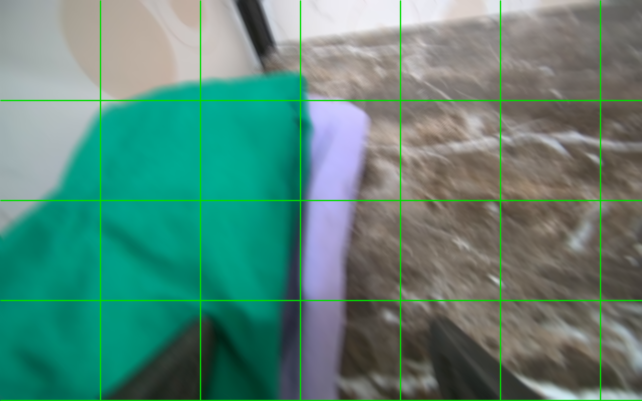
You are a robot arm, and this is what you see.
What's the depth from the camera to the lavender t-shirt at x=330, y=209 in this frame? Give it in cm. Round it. 14
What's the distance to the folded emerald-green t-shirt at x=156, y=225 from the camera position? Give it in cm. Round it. 12
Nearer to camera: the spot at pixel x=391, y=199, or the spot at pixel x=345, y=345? spot at pixel x=345, y=345
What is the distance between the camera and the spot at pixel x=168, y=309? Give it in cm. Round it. 10
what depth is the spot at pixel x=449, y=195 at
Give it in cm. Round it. 17
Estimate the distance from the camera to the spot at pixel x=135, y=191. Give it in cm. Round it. 13
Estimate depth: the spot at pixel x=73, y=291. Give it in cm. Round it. 11
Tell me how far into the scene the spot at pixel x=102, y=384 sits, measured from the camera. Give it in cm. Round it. 9
